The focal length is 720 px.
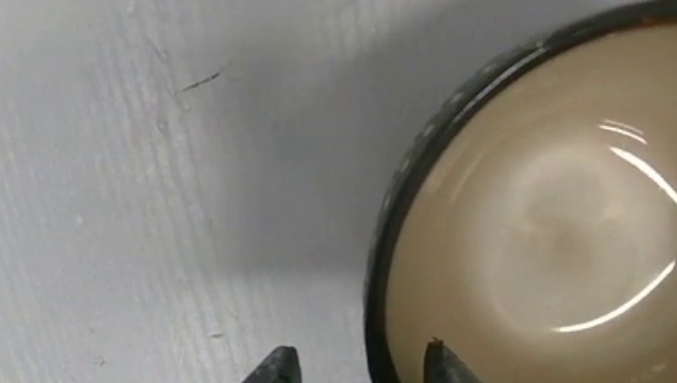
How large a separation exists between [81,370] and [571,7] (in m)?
0.156

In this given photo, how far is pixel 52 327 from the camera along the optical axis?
0.606 feet

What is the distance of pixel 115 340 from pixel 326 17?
9.9 cm

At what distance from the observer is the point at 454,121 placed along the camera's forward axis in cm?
12.5

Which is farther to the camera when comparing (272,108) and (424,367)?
(272,108)

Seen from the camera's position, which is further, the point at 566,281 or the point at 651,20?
the point at 566,281

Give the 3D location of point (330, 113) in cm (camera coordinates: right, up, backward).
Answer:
(-0.2, 1.9, -17.9)

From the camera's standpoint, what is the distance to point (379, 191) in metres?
0.184

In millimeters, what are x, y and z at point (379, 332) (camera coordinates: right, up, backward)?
(7, -25, -128)

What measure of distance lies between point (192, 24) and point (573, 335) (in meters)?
0.123

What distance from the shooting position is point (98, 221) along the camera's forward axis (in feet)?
0.589

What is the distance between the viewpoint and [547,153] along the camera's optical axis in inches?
6.76

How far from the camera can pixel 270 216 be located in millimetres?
183

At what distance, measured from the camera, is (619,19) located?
119mm

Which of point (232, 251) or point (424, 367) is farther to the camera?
point (232, 251)

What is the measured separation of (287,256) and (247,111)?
3.8 centimetres

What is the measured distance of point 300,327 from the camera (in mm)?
190

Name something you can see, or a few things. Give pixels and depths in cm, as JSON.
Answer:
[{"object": "brown bowl", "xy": [657, 252], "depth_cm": 17.9}]
